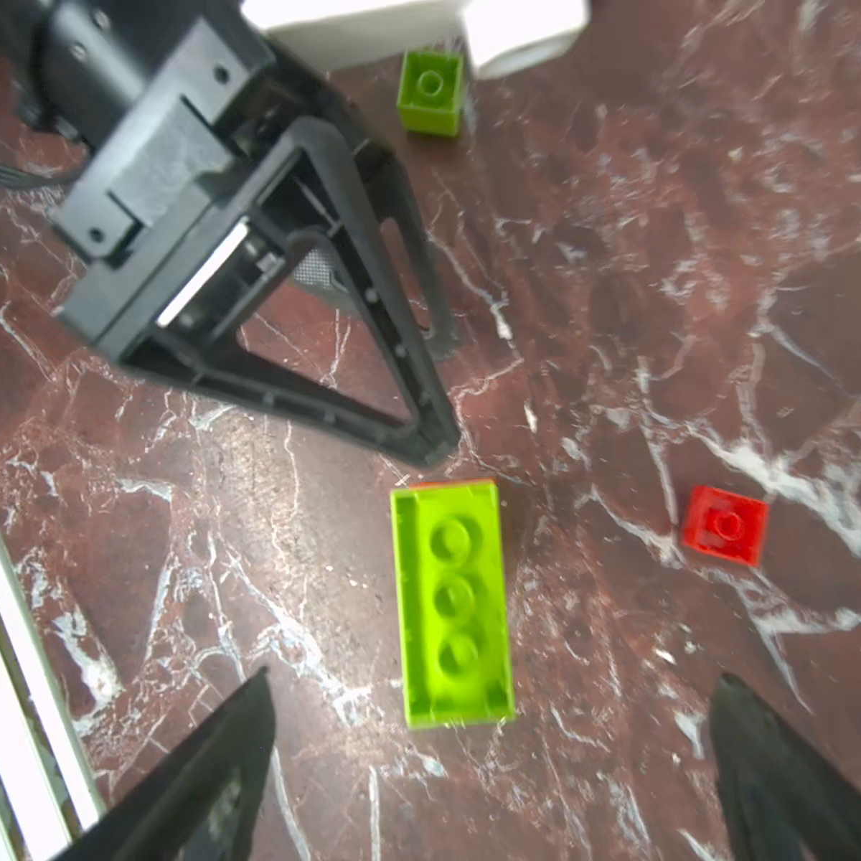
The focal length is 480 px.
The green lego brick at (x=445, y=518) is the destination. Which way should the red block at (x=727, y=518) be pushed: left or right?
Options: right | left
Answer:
left
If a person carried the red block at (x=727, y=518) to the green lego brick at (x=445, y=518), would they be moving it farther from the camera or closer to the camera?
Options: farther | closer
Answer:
closer
